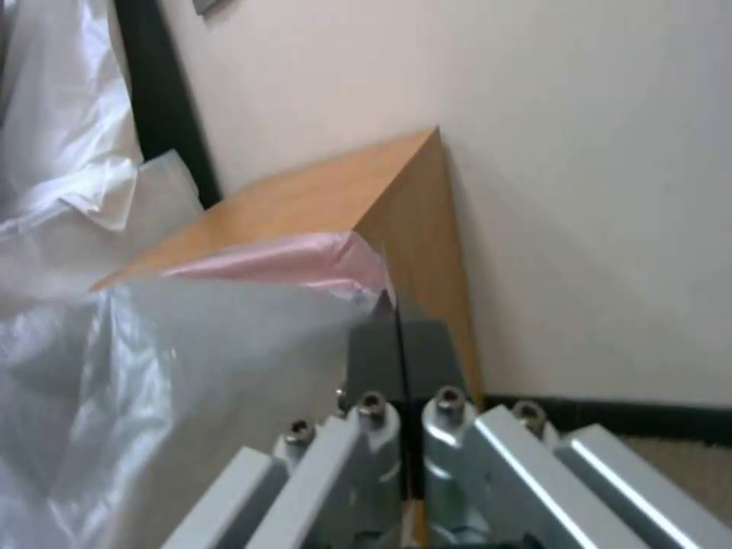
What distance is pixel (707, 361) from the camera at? It's 52.1cm away.
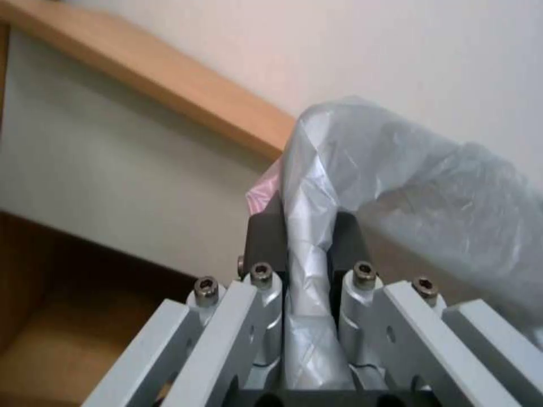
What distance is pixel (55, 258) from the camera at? It's 47.4cm away.
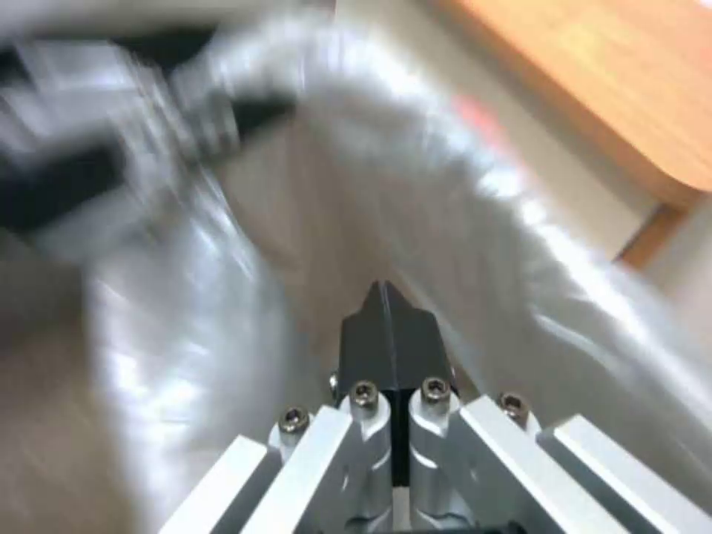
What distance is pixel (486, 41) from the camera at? It's 26.9cm away.
